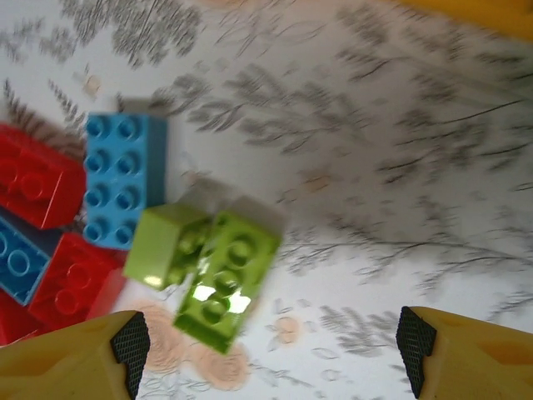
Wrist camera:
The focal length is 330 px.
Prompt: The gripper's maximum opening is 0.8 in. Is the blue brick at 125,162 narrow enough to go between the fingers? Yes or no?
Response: no

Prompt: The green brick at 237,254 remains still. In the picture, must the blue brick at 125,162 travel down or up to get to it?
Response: down

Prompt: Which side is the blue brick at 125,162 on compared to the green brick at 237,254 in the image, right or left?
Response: left

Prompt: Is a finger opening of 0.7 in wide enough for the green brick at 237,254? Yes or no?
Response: no

